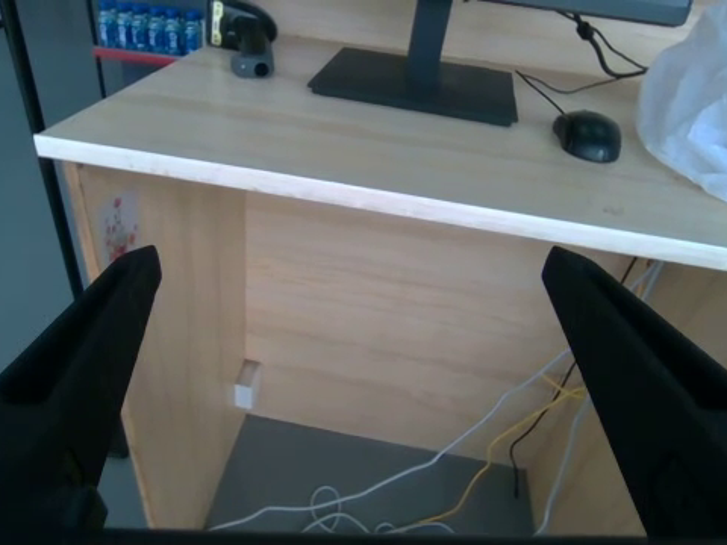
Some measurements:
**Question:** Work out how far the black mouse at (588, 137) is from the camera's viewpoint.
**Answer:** ~46.9 cm.

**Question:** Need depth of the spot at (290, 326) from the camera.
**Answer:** ~103.5 cm.

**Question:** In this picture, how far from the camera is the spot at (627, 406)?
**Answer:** ~9.9 cm.

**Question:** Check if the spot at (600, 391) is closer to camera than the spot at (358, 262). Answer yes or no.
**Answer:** Yes.

